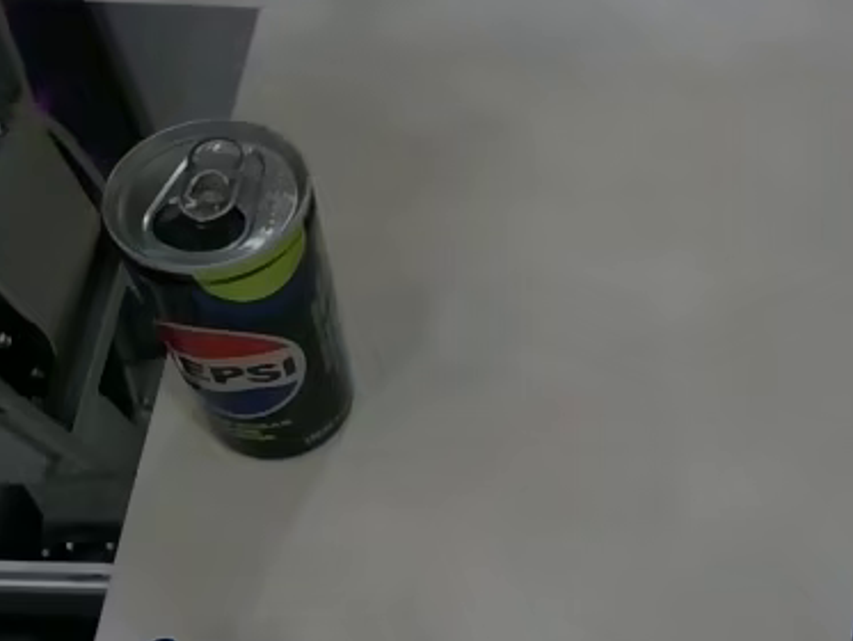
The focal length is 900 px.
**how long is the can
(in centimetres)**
10.5

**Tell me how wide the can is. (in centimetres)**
4.7

